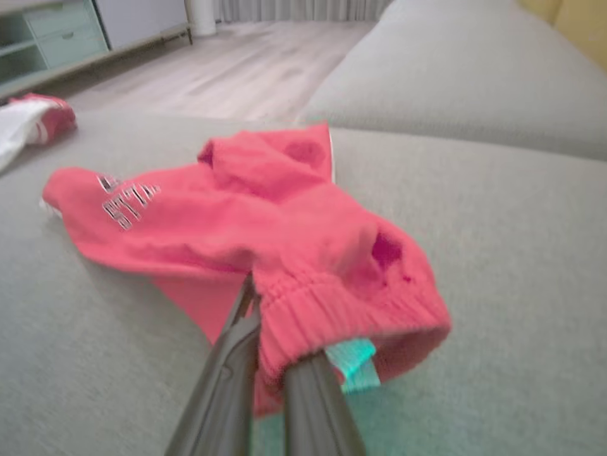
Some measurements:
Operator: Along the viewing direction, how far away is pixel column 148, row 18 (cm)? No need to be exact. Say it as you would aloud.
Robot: Two hundred thirty centimetres.
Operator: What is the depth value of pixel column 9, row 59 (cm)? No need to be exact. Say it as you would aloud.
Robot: One hundred sixty-three centimetres.
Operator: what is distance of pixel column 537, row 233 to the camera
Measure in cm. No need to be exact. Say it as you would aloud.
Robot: Twenty-four centimetres.
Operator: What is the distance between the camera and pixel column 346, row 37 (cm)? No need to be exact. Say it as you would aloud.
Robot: Two hundred seventy centimetres.
